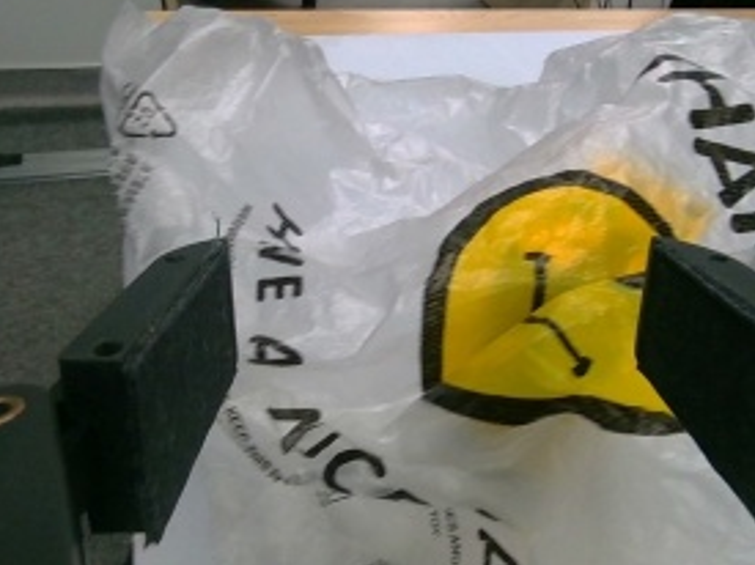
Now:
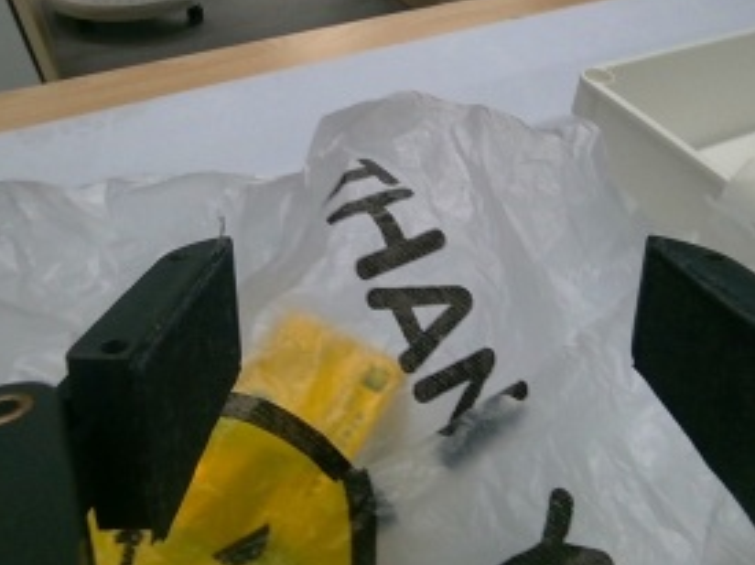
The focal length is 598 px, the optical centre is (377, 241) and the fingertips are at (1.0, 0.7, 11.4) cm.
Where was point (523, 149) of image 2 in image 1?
out of view
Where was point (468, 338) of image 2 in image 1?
out of view
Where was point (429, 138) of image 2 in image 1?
[731, 42]
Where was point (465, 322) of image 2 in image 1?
out of view
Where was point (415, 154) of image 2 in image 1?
[718, 53]
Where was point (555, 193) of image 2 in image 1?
out of view
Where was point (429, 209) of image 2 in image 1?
[740, 90]
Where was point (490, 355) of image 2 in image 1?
out of view
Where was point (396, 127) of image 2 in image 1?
[694, 33]
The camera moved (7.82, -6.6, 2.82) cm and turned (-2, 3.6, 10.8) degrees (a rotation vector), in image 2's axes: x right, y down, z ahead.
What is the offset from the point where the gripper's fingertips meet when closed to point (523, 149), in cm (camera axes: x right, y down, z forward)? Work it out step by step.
In image 1: out of view, so can't triangulate
Depth ≈ 18.6 cm
Right of the camera = (x − centre x) × depth / focal length = (523 − 377) × 18.6 / 598 = 4.5 cm
Down from the camera = (y − centre y) × depth / focal length = (149 − 241) × 18.6 / 598 = -2.9 cm
From the fingertips = (right, down, depth) − fingertips = (4.5, -2.9, 18.6) − (1.0, 0.7, 11.4) = (3.5, -3.6, 7.2) cm
Between the fingers? no
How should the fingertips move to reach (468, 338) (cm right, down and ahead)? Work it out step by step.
In image 1: out of view, so can't triangulate
Depth ≈ 15.6 cm
Right of the camera = (x − centre x) × depth / focal length = (468 − 377) × 15.6 / 598 = 2.4 cm
Down from the camera = (y − centre y) × depth / focal length = (338 − 241) × 15.6 / 598 = 2.5 cm
From the fingertips = (right, down, depth) − fingertips = (2.4, 2.5, 15.6) − (1.0, 0.7, 11.4) = (1.4, 1.8, 4.2) cm
Between the fingers? no
